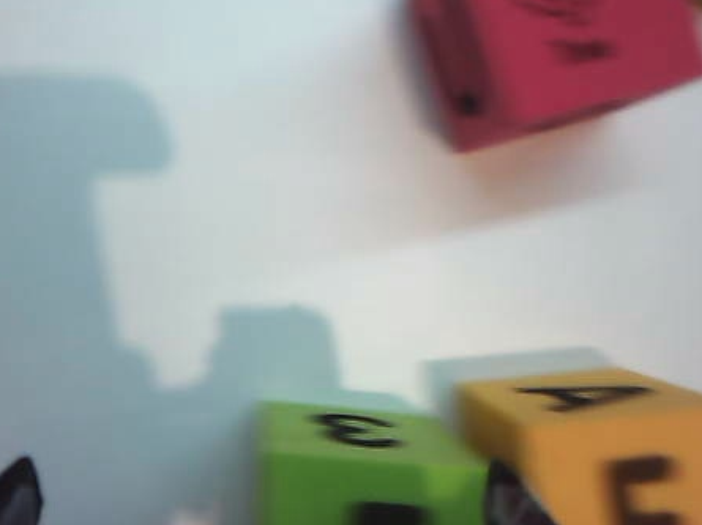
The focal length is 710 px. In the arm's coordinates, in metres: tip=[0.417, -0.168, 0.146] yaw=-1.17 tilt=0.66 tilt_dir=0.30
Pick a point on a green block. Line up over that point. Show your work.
Green block: pixel (365, 491)
Spot straight below the gripper: (261, 391)
Gap right in the image: about 0.023 m
Gap up in the image: about -0.015 m
Image right, in the arm's axes = (cos(yaw), sin(yaw)) = (cos(-1.17), sin(-1.17)) = (0.390, -0.921)
Image up, in the arm's axes = (-sin(yaw), cos(yaw)) = (0.921, 0.390)
Move = gap right * image right + gap up * image up = 0.023 * (0.390, -0.921) + (-0.015) * (0.921, 0.390) = (-0.005, -0.027) m
New position = tip + move = (0.417, -0.168) + (-0.005, -0.027) = (0.412, -0.195) m
Length of the move = sqrt((-0.005)^2 + (-0.027)^2) = 0.027 m
Lined up before the move (within 0.02 m)? 0.027 >= 0.02, so no
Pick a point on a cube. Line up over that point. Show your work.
Cube: pixel (554, 16)
Spot straight below the gripper: (261, 391)
Gap right in the image: about 0.063 m
Gap up in the image: about 0.090 m
Image right, in the arm's axes = (cos(yaw), sin(yaw)) = (cos(-1.17), sin(-1.17)) = (0.390, -0.921)
Image up, in the arm's axes = (-sin(yaw), cos(yaw)) = (0.921, 0.390)
Move = gap right * image right + gap up * image up = 0.063 * (0.390, -0.921) + 0.090 * (0.921, 0.390) = (0.107, -0.023) m
New position = tip + move = (0.417, -0.168) + (0.107, -0.023) = (0.524, -0.191) m
Length of the move = sqrt(0.107^2 + (-0.023)^2) = 0.109 m
Lined up before the move (within 0.02 m)? 0.109 >= 0.02, so no
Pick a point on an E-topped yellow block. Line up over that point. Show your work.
E-topped yellow block: pixel (631, 457)
Spot straight below the gripper: (261, 391)
Gap right in the image: about 0.082 m
Gap up in the image: about -0.007 m
Image right, in the arm's axes = (cos(yaw), sin(yaw)) = (cos(-1.17), sin(-1.17)) = (0.390, -0.921)
Image up, in the arm's axes = (-sin(yaw), cos(yaw)) = (0.921, 0.390)
Move = gap right * image right + gap up * image up = 0.082 * (0.390, -0.921) + (-0.007) * (0.921, 0.390) = (0.026, -0.078) m
New position = tip + move = (0.417, -0.168) + (0.026, -0.078) = (0.443, -0.246) m
Length of the move = sqrt(0.026^2 + (-0.078)^2) = 0.082 m
Lined up before the move (within 0.02 m)? 0.082 >= 0.02, so no
